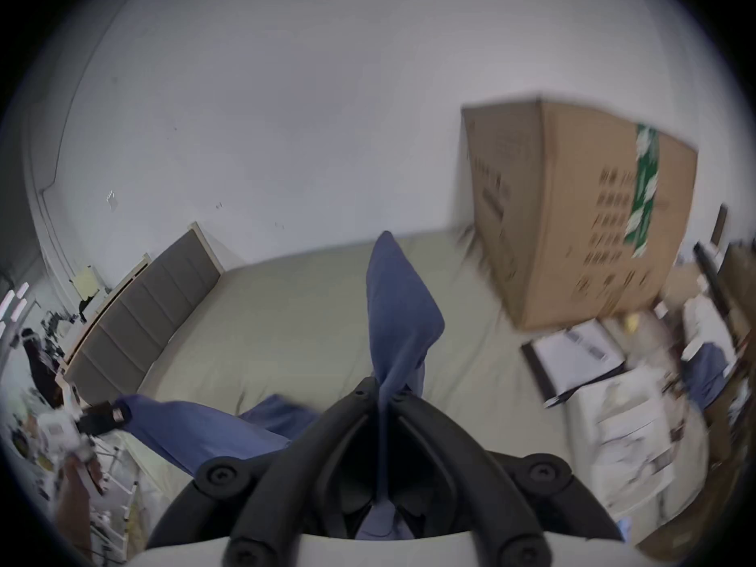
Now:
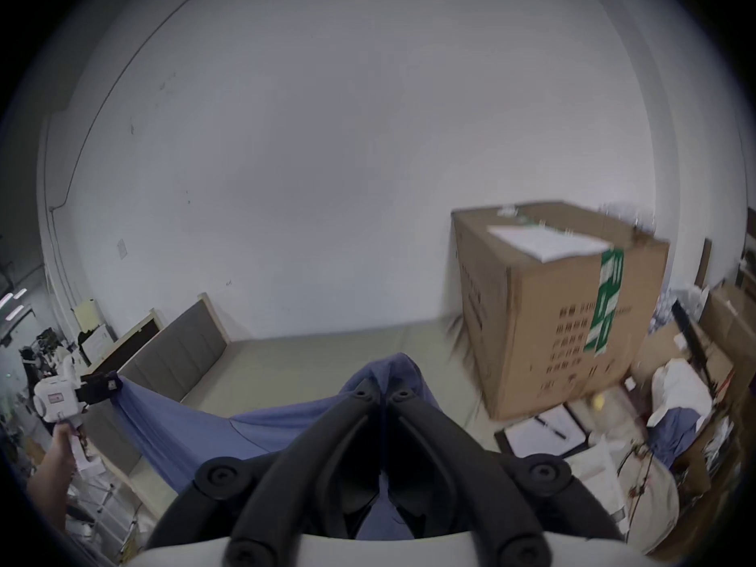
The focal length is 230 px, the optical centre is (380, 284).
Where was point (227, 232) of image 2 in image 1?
[216, 151]
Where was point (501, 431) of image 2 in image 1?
[528, 343]
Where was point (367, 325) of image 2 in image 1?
[368, 237]
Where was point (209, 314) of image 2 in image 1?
[200, 244]
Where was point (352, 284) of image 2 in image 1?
[351, 188]
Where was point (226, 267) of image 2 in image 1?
[215, 189]
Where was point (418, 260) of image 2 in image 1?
[424, 159]
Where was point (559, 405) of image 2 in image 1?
[591, 320]
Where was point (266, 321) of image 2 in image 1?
[259, 243]
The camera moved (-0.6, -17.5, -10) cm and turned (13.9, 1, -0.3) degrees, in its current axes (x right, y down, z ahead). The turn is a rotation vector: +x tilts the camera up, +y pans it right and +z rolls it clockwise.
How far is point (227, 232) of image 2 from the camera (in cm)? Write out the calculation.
In image 1: (216, 151)
Lens distortion: too large to triangulate
Depth by eye ≈ 106.5 cm
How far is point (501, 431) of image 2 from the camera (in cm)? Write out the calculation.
In image 1: (528, 343)
Lens distortion: too large to triangulate
Depth by eye ≈ 51.8 cm
